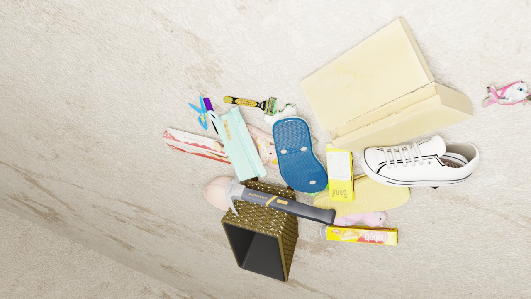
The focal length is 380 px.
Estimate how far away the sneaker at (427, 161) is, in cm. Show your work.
Opposite edges: (365, 173), (478, 152)
Physical span across the line of sight ≈ 24.1 cm
Span in the image = √((478 - 365)² + (173 - 152)²) = 115 px
Distance from the camera = focal length · physical span / span in the image = 380 · 24.1 / 115 = 79.6 cm
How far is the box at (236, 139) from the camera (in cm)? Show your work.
Opposite edges: (225, 113), (253, 178)
Physical span across the line of sight ≈ 18.2 cm
Span in the image = √((253 - 225)² + (178 - 113)²) = 71 px
Distance from the camera = focal length · physical span / span in the image = 380 · 18.2 / 71 = 97.4 cm
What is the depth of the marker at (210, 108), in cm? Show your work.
Opposite edges: (206, 97), (216, 133)
Physical span across the line of sight ≈ 10.2 cm
Span in the image = √((216 - 206)² + (133 - 97)²) = 37 px
Distance from the camera = focal length · physical span / span in the image = 380 · 10.2 / 37 = 104.8 cm
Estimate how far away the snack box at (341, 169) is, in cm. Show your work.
Opposite edges: (330, 143), (334, 201)
Physical span across the line of sight ≈ 14.4 cm
Span in the image = √((334 - 330)² + (201 - 143)²) = 58 px
Distance from the camera = focal length · physical span / span in the image = 380 · 14.4 / 58 = 94.3 cm
